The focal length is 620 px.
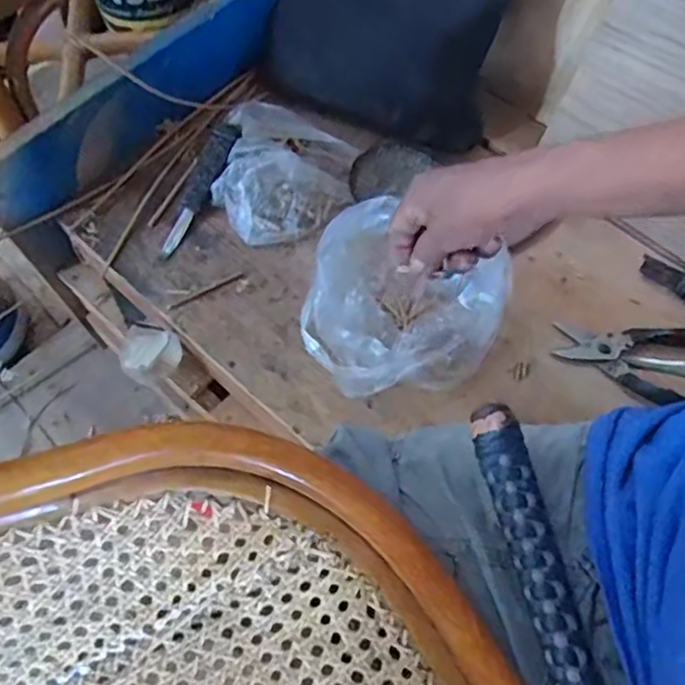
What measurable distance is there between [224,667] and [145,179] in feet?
1.51

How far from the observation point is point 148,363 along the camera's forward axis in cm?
56.1

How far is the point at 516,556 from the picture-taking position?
0.35 meters

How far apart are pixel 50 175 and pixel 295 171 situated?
0.731 feet

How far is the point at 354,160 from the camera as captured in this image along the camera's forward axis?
1.980ft

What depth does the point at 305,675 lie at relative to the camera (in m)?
0.35

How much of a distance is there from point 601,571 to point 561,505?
0.137ft

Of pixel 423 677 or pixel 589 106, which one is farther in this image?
pixel 589 106

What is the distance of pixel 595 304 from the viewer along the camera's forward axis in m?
0.57

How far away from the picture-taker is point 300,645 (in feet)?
1.16

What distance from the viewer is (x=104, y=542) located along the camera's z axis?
13.96 inches

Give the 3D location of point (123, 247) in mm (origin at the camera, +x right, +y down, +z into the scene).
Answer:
(-203, -88, 580)

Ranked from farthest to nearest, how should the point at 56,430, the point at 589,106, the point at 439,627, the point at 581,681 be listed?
the point at 56,430, the point at 589,106, the point at 439,627, the point at 581,681

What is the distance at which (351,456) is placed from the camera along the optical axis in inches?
15.42

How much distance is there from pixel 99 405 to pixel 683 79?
0.75m

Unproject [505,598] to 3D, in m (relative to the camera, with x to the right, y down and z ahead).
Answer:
(0.093, 0.146, 0.353)

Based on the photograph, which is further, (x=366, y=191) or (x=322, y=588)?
(x=366, y=191)

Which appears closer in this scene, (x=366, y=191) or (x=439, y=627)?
(x=439, y=627)

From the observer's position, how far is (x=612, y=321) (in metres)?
0.56

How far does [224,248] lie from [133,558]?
31.0 centimetres

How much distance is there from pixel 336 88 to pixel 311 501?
16.44 inches

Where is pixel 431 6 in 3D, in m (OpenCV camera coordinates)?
(0.077, -0.291, 0.542)

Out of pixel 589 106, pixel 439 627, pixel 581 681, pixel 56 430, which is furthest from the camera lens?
pixel 56 430
